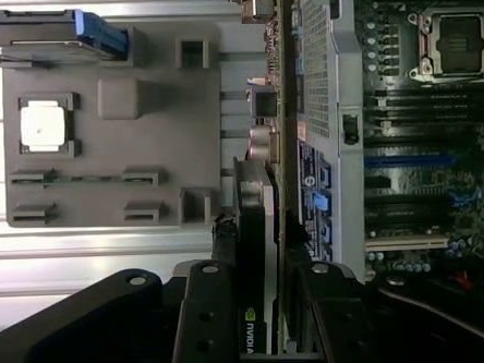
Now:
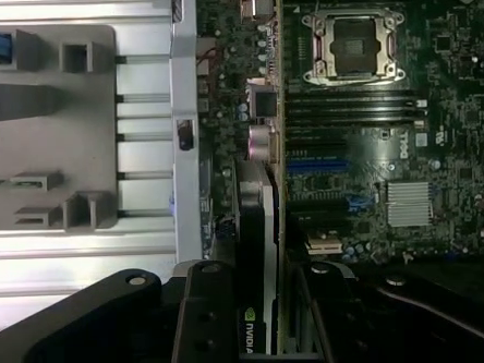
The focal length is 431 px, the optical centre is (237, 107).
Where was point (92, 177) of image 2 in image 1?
[196, 173]
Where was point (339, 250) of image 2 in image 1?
[445, 244]
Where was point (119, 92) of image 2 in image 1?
[222, 89]
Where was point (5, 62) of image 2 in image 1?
[121, 59]
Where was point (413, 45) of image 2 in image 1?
out of view
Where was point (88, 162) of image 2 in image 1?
[193, 159]
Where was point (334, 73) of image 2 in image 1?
[440, 70]
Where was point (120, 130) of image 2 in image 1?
[223, 127]
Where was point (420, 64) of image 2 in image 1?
out of view
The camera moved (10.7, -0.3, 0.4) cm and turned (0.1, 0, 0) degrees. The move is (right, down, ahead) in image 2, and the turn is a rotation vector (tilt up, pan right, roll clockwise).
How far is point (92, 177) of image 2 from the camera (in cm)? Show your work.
Same point in image 1: (196, 173)
Lens distortion: small
With the camera's turn undone = (196, 173) rotated by (-0.1, 0, 0) degrees = (196, 174)
Shift in x = 196 − 92 = 104 px
Pixels from centre = 196 − 237 = -41 px
Depth = (focal length × move right − pixels from centre × move ahead) ÷ shift = (431 × 10.7 − (-41) × 0.4) ÷ 104 = (4611.7 − (-16.4)) ÷ 104 = 4628.1 ÷ 104 = 44.5 cm
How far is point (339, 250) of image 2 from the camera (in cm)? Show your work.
Same point in image 1: (445, 244)
Lens distortion: small
With the camera's turn undone = (445, 244) rotated by (-0.1, 0, 0) degrees = (445, 245)
Shift in x = 445 − 339 = 106 px
Pixels from centre = 445 − 237 = 208 px
Depth = (focal length × move right − pixels from centre × move ahead) ÷ shift = (431 × 10.7 − 208 × 0.4) ÷ 106 = (4611.7 − 83.2) ÷ 106 = 4528.5 ÷ 106 = 42.7 cm
